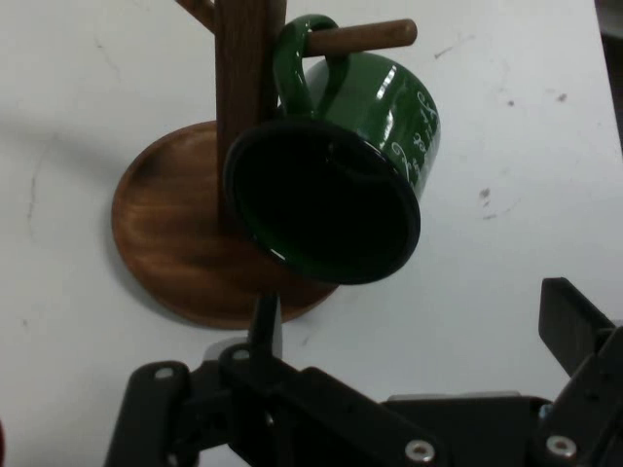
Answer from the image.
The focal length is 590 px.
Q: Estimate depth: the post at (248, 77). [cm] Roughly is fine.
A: 24 centimetres
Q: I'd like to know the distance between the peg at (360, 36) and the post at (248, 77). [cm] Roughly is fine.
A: 5 centimetres
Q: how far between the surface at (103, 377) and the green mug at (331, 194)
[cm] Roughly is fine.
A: 15 centimetres
